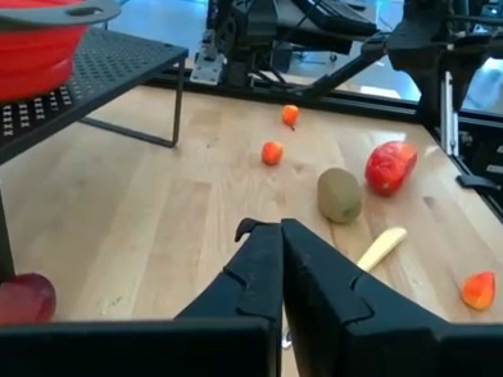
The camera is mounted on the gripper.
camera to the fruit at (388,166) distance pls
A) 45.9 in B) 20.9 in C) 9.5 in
B) 20.9 in
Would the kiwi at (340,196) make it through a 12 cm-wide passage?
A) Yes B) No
A) Yes
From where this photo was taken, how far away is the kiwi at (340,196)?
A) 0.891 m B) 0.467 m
B) 0.467 m
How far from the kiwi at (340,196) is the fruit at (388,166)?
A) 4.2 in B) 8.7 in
A) 4.2 in
